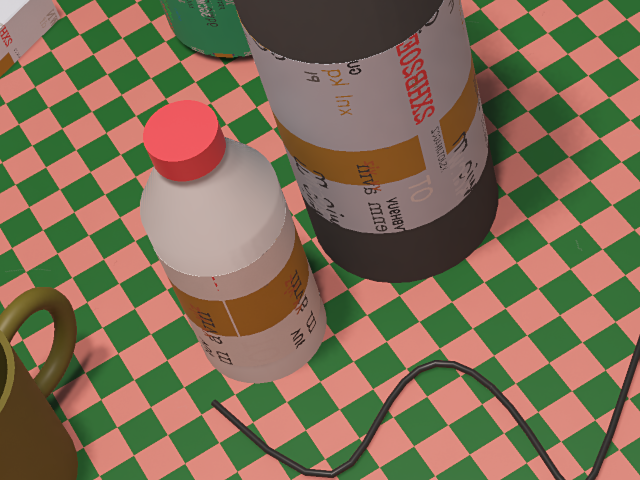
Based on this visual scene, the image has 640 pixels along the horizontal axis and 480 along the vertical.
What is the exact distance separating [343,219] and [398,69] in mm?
103

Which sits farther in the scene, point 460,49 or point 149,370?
point 149,370

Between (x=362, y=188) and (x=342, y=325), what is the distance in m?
0.079

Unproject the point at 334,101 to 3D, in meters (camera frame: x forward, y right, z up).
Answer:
(0.707, 0.006, 0.055)

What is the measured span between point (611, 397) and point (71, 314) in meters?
0.235

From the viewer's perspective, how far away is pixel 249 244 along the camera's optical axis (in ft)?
2.353

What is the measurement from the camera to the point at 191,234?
711mm

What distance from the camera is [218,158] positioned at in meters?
0.697

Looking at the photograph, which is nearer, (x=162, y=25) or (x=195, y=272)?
(x=195, y=272)

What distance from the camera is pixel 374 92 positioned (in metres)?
0.702

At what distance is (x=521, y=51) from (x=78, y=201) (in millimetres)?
228

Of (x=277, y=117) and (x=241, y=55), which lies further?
(x=241, y=55)

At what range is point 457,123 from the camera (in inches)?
29.36

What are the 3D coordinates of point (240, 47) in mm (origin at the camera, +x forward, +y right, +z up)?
(895, -40, 96)

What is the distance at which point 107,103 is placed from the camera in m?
0.909

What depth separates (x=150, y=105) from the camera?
0.902m

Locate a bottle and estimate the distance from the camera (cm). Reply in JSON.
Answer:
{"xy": [229, 247], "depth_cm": 71.3}

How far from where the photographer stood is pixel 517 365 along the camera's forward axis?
2.545 feet
